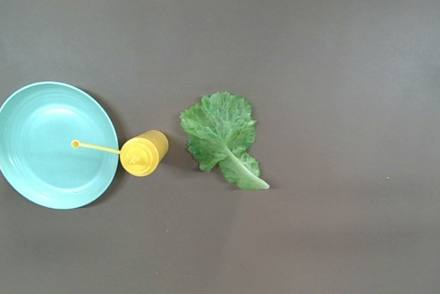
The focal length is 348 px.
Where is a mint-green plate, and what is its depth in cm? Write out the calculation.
Pixel: (49, 143)
Edges: (55, 82), (55, 208)
Span in the image = 208 - 82 = 126 px
Real span ≈ 19.8 cm
Depth = focal length · real span / span in the image = 348 · 19.8 / 126 = 54.7 cm
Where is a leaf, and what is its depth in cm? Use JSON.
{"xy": [223, 139], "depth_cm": 53.7}
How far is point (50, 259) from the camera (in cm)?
61.3
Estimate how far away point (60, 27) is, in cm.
52.0
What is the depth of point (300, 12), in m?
0.513
